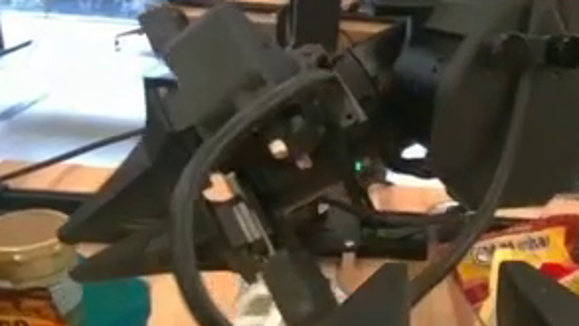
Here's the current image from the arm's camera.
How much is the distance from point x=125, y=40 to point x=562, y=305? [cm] 504.3 centimeters.
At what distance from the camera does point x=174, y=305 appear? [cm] 58.4 centimeters.
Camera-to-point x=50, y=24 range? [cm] 498.6 centimeters.
